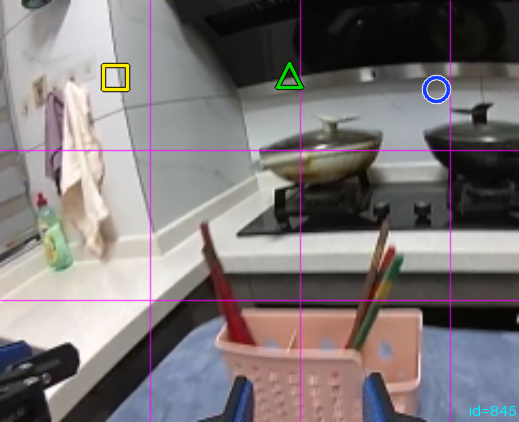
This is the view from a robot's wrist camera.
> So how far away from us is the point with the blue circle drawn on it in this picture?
approx. 108.3 centimeters
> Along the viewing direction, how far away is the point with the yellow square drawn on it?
approx. 82.4 centimeters
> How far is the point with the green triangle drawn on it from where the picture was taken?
approx. 117.9 centimeters
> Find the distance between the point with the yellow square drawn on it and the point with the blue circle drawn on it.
approx. 90.0 centimeters
